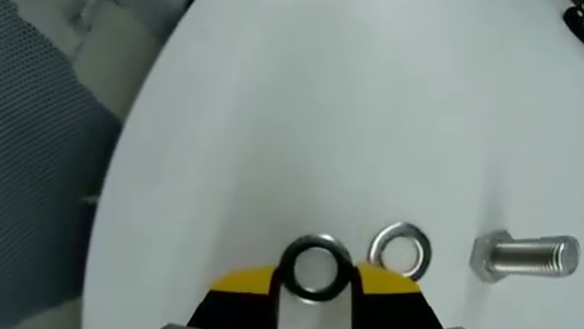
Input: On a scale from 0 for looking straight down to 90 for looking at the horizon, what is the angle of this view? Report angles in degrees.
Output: Approximately 15 deg
